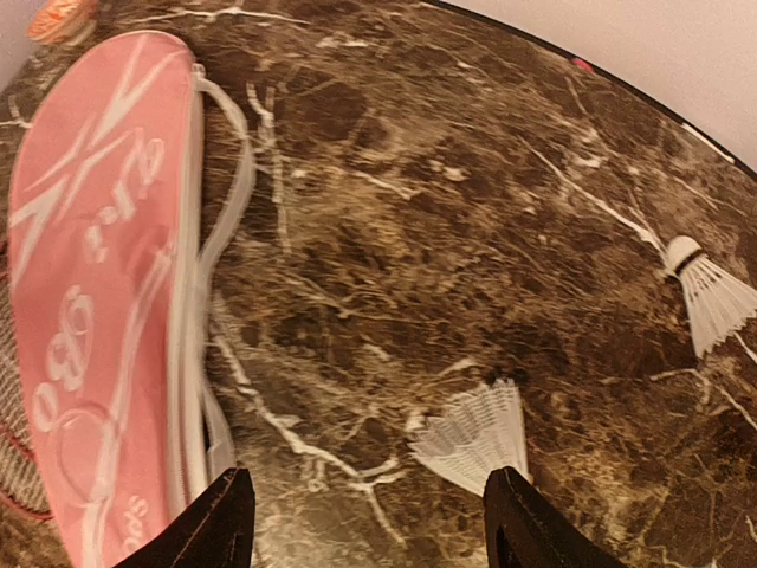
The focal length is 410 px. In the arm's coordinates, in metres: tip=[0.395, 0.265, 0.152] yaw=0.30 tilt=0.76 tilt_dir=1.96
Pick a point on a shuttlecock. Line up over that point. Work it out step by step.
Shuttlecock: pixel (477, 438)
Going straight down, the gripper lands at: (391, 446)
Error right in the picture ≈ 0.050 m
Error up in the picture ≈ 0.003 m
Picture right, in the arm's axes = (cos(yaw), sin(yaw)) = (cos(0.30), sin(0.30)) = (0.955, 0.296)
Picture up, in the arm's axes = (-sin(yaw), cos(yaw)) = (-0.296, 0.955)
Move = error right · picture right + error up · picture up = 0.050 · (0.955, 0.296) + 0.003 · (-0.296, 0.955) = (0.047, 0.018) m
Goal = tip + move = (0.395, 0.265) + (0.047, 0.018) = (0.442, 0.283) m
Length of the move = √(0.047² + 0.018²) = 0.050 m
Already lined up (within 0.02 m)? 0.050 ≥ 0.02, so no
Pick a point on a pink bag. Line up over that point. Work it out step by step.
Pink bag: pixel (111, 272)
Going straight down, the gripper lands at: (391, 446)
Error right in the picture ≈ -0.194 m
Error up in the picture ≈ 0.107 m
Picture right, in the arm's axes = (cos(yaw), sin(yaw)) = (cos(0.30), sin(0.30)) = (0.955, 0.296)
Picture up, in the arm's axes = (-sin(yaw), cos(yaw)) = (-0.296, 0.955)
Move = error right · picture right + error up · picture up = -0.194 · (0.955, 0.296) + 0.107 · (-0.296, 0.955) = (-0.217, 0.045) m
Goal = tip + move = (0.395, 0.265) + (-0.217, 0.045) = (0.178, 0.310) m
Length of the move = √((-0.217)² + 0.045²) = 0.222 m
Already lined up (within 0.02 m)? 0.222 ≥ 0.02, so no
